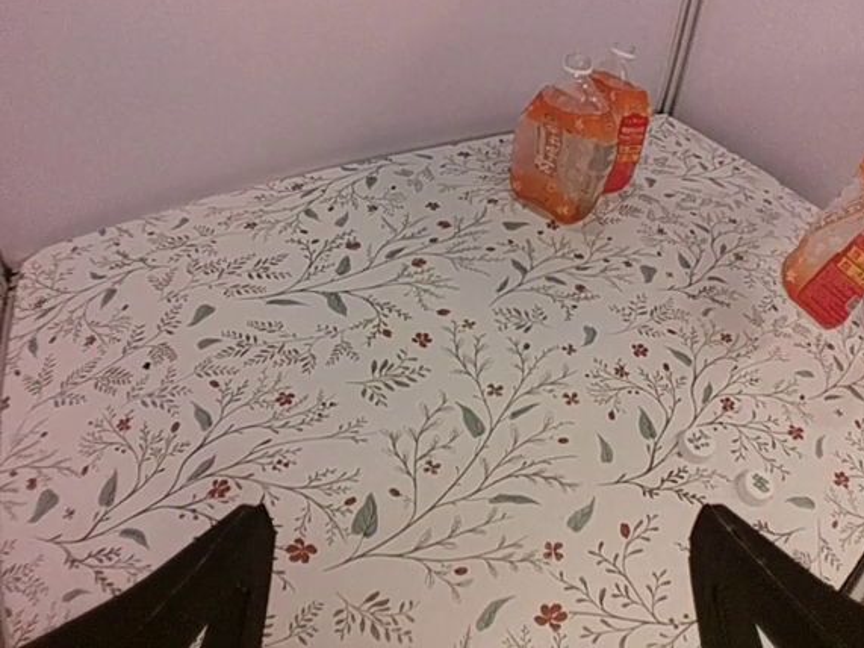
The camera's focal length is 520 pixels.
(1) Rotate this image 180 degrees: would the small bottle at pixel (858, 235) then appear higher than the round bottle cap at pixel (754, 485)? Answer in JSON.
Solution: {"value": "no"}
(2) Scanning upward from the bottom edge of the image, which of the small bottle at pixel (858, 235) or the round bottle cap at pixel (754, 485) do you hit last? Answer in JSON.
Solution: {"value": "the small bottle"}
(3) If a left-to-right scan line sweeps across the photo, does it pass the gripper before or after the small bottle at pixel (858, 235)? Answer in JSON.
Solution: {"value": "before"}
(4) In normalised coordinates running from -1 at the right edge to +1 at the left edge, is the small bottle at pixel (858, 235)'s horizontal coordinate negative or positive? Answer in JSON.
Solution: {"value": "negative"}
